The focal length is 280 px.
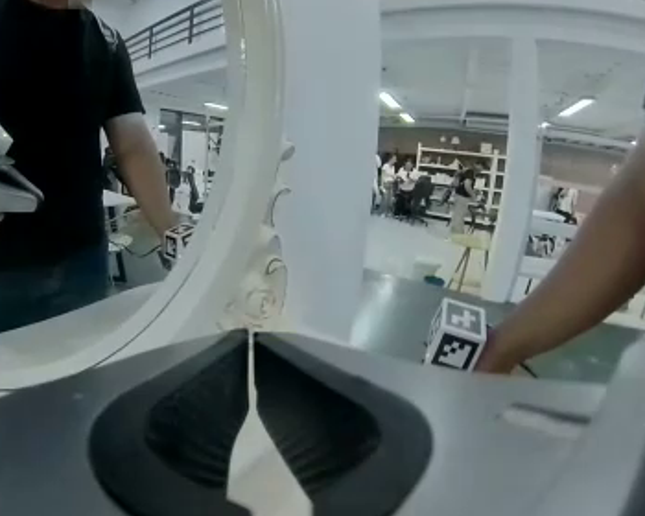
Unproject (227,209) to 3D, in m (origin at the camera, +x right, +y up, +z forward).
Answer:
(-0.114, 0.058, 0.321)

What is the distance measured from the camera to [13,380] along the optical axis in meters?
0.15

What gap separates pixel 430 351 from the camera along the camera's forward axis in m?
0.40

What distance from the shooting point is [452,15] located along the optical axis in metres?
1.99

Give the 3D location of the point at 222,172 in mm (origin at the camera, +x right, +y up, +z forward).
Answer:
(-124, 107, 321)

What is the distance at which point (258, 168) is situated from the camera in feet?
1.09

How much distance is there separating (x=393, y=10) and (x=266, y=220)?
295.3cm

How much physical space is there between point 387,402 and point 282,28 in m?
0.39

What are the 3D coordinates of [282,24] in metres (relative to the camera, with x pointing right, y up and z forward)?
(-0.034, 0.294, 0.276)

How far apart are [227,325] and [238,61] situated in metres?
0.35

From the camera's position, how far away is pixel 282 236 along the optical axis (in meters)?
0.45

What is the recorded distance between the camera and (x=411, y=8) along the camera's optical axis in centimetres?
201.4

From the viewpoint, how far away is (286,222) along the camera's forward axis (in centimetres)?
44.3

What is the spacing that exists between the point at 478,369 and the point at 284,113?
43.8 centimetres

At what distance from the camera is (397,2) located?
204.2 centimetres

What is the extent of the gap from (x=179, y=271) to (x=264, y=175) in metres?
0.16

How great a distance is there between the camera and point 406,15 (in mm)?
2122
